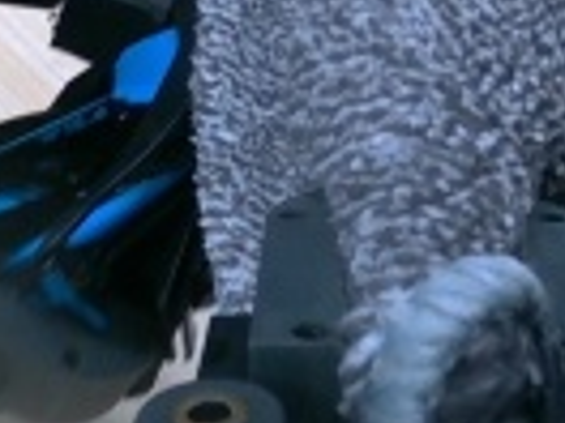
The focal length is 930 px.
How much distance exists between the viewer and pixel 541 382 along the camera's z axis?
85 millimetres

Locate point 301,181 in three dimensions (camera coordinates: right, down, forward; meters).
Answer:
(0.002, -0.004, 0.110)

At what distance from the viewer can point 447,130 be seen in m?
0.098

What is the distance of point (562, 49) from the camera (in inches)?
4.20

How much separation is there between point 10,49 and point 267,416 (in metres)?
0.354

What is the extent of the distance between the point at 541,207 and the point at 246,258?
0.035 m

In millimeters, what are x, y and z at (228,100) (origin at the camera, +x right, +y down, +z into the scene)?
(-7, -16, 133)

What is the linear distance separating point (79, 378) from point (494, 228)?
0.235 feet

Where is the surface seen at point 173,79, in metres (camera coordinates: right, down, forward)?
(-0.018, -0.023, 0.160)

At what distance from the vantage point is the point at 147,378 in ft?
0.496

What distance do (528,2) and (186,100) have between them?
0.060 m

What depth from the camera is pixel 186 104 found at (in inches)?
5.82

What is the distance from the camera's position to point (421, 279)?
0.292 feet

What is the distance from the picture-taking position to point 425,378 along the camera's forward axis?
8.1 centimetres

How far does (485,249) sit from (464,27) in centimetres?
2.9

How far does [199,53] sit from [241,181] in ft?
0.115

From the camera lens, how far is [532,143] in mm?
103

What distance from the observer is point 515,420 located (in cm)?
8.8
